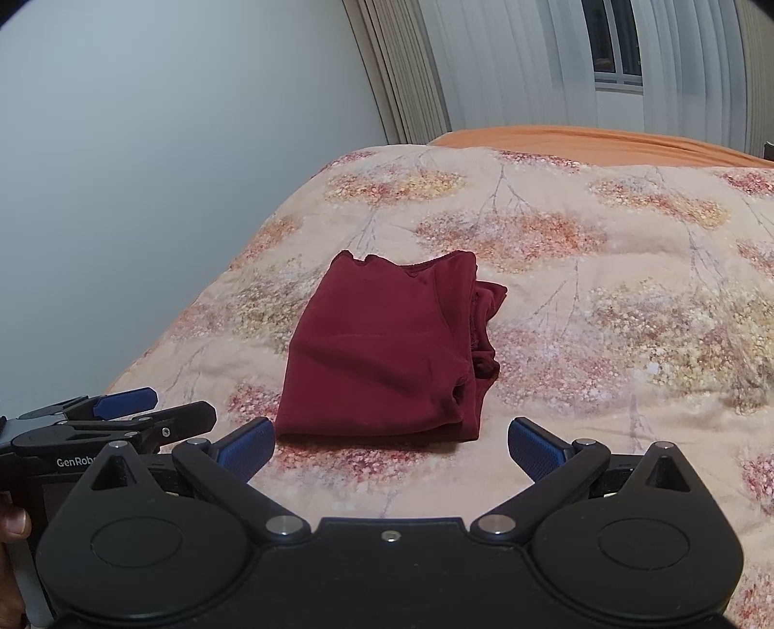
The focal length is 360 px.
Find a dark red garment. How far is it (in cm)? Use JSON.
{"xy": [391, 352], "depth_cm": 33.9}
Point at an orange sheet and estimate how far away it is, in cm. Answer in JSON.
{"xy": [600, 147], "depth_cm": 98.0}
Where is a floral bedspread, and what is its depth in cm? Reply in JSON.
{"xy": [632, 328], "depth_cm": 34.0}
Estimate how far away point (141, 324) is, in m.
1.17
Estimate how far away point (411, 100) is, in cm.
235.9
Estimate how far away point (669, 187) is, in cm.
51.2
